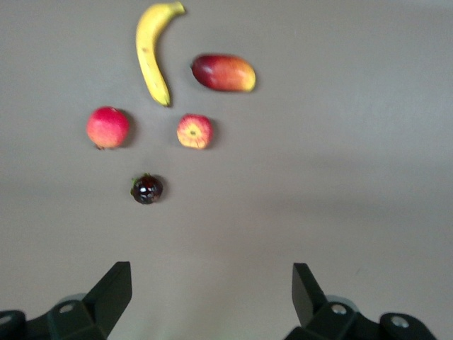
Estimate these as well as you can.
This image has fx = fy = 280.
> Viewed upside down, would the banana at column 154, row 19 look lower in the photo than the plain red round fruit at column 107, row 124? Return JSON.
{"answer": "yes"}
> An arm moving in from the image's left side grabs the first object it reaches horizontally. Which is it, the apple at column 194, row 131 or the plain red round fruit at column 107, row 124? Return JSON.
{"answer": "the plain red round fruit"}
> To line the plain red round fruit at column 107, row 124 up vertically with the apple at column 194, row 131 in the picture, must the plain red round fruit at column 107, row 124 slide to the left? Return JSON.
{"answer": "no"}
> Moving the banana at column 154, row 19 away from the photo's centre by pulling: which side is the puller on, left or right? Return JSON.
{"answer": "left"}
